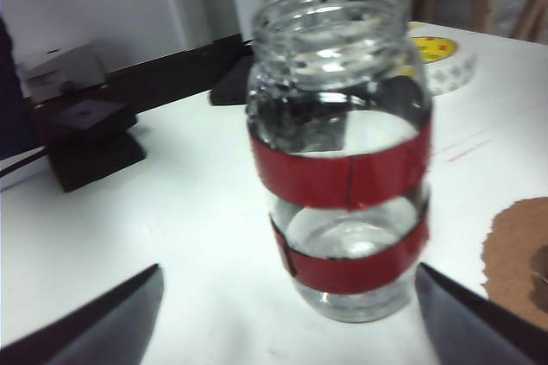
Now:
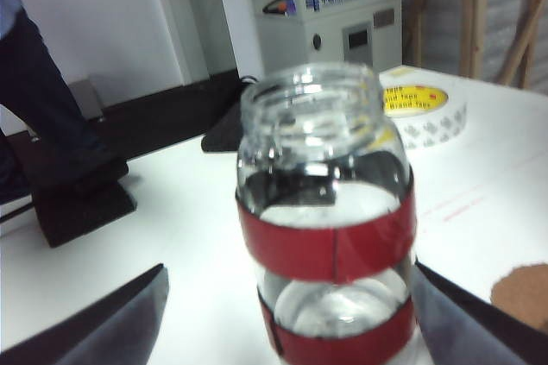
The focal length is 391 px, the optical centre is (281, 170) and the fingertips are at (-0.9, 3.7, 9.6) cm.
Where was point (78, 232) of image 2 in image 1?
[92, 177]
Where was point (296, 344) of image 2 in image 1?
[309, 265]
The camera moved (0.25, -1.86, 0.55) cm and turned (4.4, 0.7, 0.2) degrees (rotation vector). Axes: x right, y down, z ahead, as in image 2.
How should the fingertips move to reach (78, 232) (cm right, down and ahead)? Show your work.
In image 1: (92, 177)
Lens distortion: small
With the camera's turn undone = (92, 177) rotated by (-4.4, -0.7, -0.2) degrees = (85, 208)
Disparity in y = 208 - 232 = -24 px
Pixels from centre = 208 - 170 = 38 px
Depth = (focal length * move down - pixels from centre * move ahead) / disparity = (391 * (-1.86) - 38 * 0.55) / (-24) = (-727.26 - 20.9) / (-24) = -748.16 / (-24) = 31.2 cm
Right of the camera: about -16.0 cm
Down from the camera: about 4.9 cm
Offset = (right, down, depth) - fingertips = (-16.0, 4.9, 31.2) - (-0.9, 3.7, 9.6) = (-15.1, 1.2, 21.6) cm
Between the fingers? no
